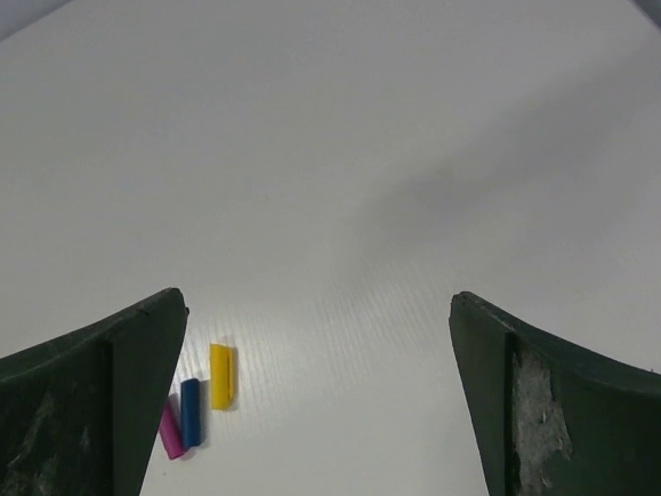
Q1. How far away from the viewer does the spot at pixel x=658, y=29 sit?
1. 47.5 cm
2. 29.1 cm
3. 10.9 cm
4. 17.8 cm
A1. 2. 29.1 cm

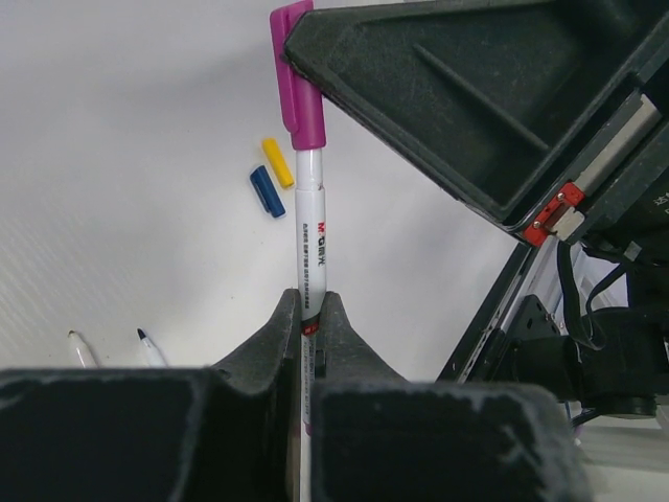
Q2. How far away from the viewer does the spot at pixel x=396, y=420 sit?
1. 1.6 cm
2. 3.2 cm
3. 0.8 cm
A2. 2. 3.2 cm

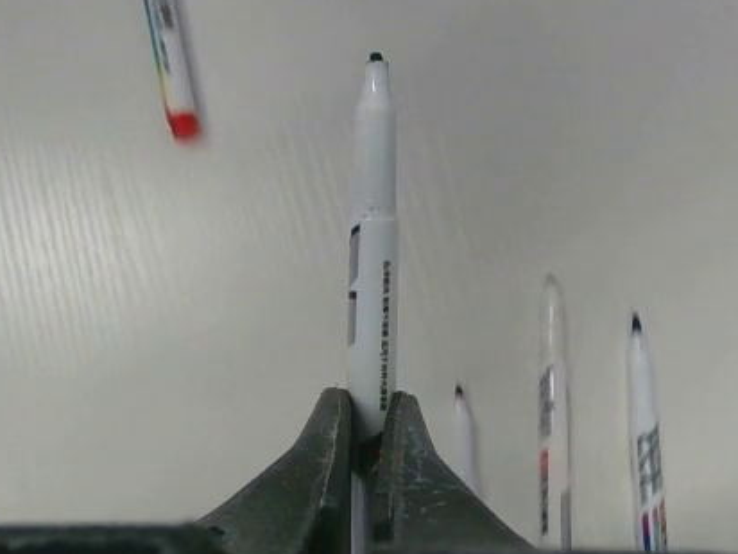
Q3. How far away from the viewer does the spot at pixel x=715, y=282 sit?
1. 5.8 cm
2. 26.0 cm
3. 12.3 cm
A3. 2. 26.0 cm

